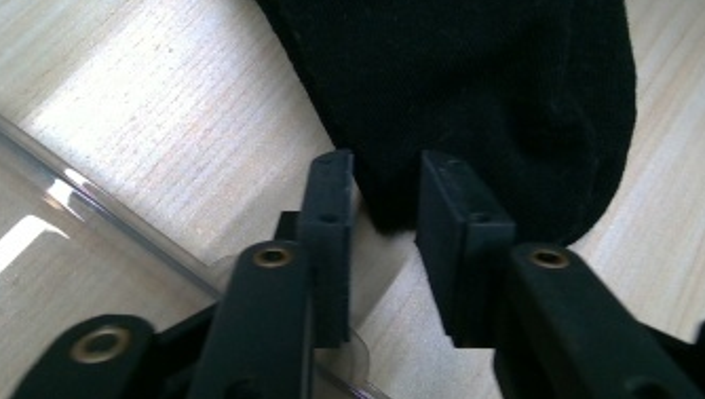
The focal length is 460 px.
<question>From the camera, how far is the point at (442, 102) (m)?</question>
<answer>0.108 meters</answer>
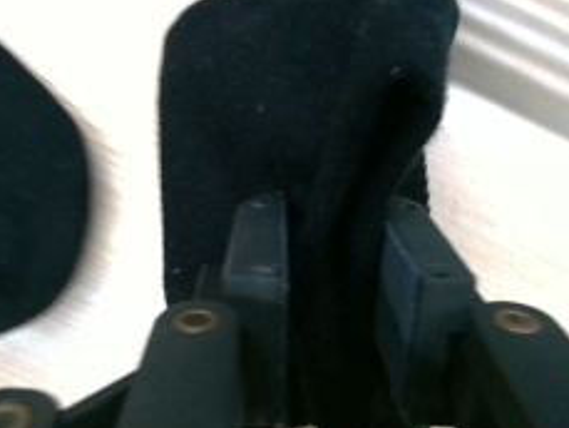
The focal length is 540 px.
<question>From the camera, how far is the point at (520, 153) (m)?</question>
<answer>0.140 meters</answer>
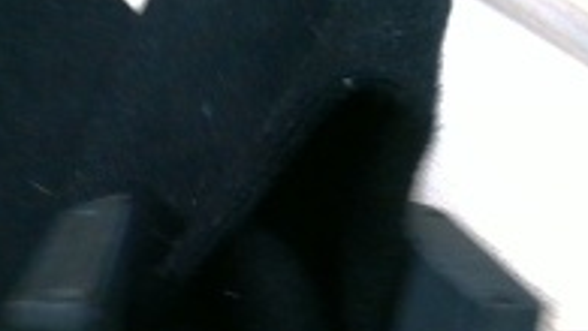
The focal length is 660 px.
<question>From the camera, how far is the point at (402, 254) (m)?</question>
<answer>0.089 meters</answer>
